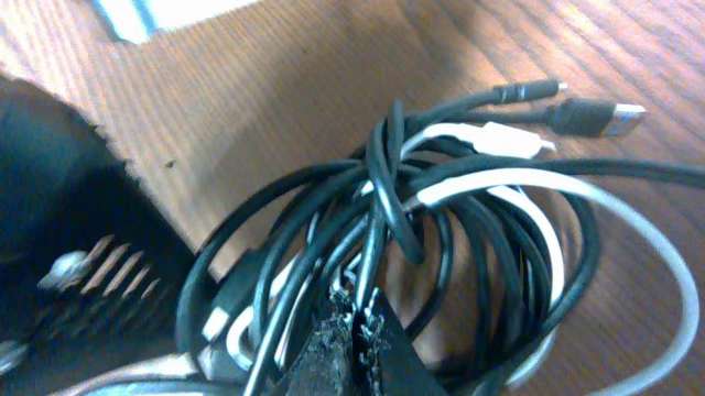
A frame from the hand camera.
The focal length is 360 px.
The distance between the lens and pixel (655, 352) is 12 centimetres.
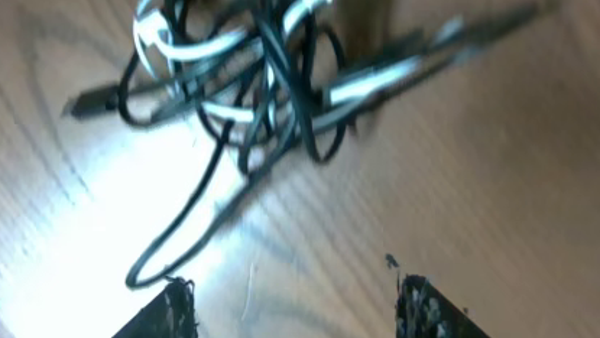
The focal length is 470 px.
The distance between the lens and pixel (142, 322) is 8 centimetres.
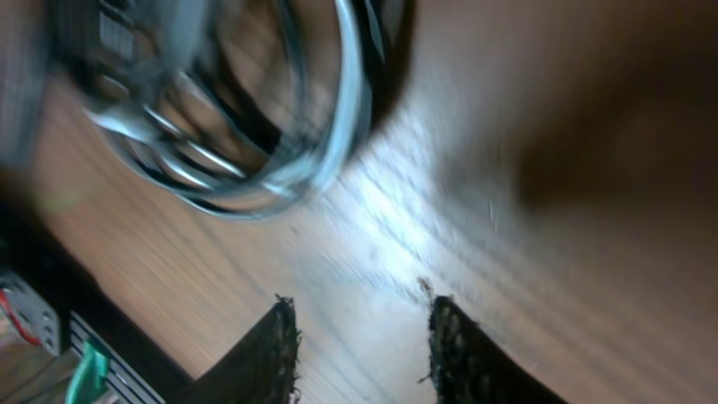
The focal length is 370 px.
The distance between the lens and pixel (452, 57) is 11 centimetres.
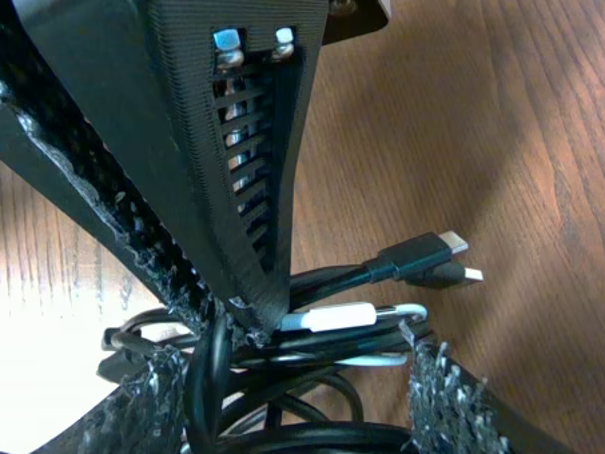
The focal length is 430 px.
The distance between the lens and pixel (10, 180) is 26 centimetres.
